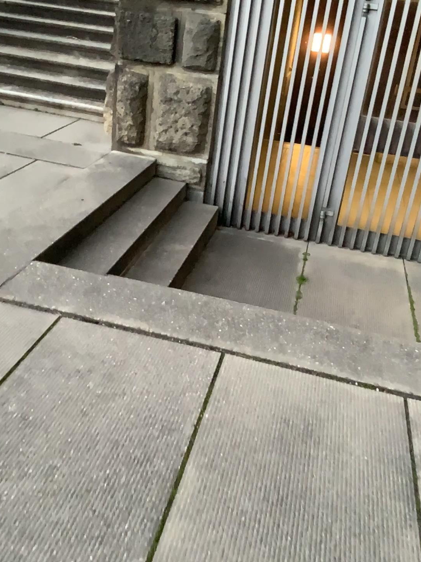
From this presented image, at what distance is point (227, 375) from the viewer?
8.25 ft

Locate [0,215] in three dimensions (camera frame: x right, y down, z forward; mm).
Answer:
(-1258, -391, 3640)

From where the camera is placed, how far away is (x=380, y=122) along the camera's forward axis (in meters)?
4.69

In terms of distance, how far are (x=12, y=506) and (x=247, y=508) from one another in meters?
0.69

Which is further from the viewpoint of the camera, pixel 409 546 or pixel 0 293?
pixel 0 293

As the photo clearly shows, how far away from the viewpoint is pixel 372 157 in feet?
15.8

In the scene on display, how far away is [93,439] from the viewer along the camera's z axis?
2079mm

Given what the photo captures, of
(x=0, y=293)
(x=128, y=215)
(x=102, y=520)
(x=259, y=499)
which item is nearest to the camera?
(x=102, y=520)

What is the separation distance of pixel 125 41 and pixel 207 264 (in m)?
1.90

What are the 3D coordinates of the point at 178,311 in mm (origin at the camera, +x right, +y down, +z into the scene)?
(-151, 140, 2866)

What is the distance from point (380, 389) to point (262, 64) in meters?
3.03

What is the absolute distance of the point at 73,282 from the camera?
117 inches

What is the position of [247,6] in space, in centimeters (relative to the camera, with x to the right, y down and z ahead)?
(28, -207, 455)

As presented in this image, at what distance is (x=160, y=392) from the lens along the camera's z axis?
2.36 metres

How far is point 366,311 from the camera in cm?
419

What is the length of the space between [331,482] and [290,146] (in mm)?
3366

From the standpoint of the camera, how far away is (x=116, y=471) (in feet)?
6.44

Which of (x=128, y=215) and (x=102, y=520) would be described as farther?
(x=128, y=215)

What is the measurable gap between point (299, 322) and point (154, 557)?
1464mm

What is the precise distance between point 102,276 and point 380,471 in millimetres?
1622

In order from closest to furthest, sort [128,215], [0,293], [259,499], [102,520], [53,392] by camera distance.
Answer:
[102,520] → [259,499] → [53,392] → [0,293] → [128,215]

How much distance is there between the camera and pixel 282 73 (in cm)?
469
